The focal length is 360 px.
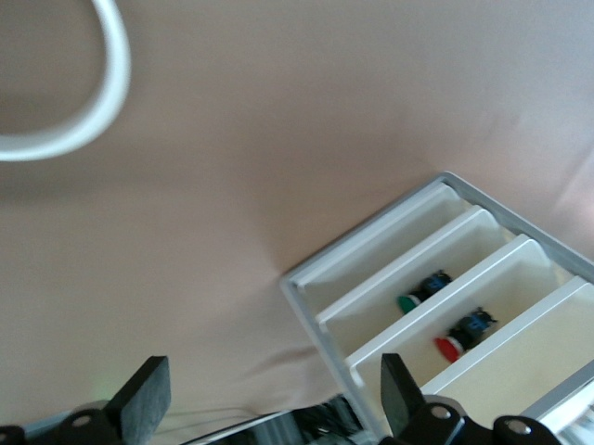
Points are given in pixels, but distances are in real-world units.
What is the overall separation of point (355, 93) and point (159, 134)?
19.8cm

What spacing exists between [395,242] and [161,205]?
0.988ft

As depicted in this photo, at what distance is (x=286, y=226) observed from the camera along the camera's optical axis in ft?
1.464

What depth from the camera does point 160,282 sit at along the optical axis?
0.413 m

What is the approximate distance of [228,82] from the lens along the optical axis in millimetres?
311

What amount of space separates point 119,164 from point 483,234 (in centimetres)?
43.3

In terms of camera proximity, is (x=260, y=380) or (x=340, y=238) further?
(x=260, y=380)

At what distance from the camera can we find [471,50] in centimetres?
40.3

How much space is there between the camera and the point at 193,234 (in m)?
0.393

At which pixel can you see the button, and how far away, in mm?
(450, 347), 452 mm

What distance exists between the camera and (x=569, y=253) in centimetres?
38.7

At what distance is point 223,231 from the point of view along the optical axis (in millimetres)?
408

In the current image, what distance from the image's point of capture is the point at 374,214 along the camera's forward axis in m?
0.500

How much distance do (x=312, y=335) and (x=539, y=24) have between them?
458 mm

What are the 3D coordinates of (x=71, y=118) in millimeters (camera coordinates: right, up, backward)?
(-176, 84, -275)

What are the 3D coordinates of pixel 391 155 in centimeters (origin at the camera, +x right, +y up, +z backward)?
(11.4, 8.9, -44.8)

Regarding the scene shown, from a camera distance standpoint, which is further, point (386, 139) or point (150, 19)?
point (386, 139)

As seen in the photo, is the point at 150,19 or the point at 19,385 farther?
the point at 19,385
